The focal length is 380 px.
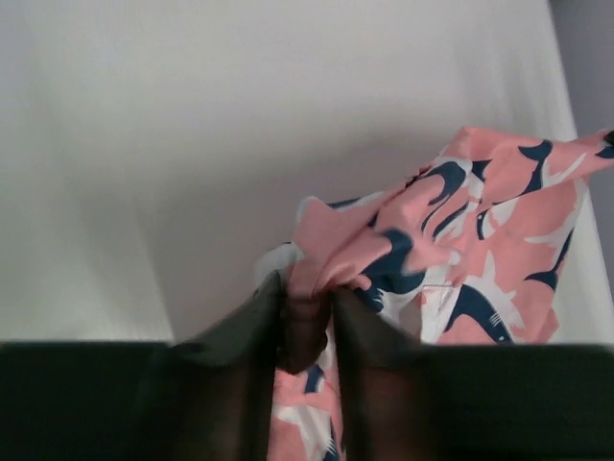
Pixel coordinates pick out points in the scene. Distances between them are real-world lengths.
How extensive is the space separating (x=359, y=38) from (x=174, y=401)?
0.387 metres

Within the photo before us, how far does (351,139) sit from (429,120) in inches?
4.86

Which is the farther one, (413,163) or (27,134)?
(413,163)

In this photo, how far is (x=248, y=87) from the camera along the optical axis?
29.3cm

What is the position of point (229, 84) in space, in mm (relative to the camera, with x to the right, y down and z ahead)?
(-55, -110, 284)

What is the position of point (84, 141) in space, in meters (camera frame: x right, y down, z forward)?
(-0.132, -0.053, 0.228)

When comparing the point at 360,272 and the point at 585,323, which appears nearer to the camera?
the point at 360,272

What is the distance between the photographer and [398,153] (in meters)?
0.383

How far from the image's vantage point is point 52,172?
0.716 feet

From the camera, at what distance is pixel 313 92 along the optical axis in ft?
1.073

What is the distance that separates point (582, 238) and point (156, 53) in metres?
0.689

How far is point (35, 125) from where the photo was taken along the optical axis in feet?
0.707

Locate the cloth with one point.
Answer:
(422, 221)

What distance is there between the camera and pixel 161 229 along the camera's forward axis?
249 millimetres

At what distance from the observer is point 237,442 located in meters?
0.071

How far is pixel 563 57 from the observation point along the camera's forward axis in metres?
0.656

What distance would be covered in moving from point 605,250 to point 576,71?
32.4cm

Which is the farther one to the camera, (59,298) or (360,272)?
(59,298)
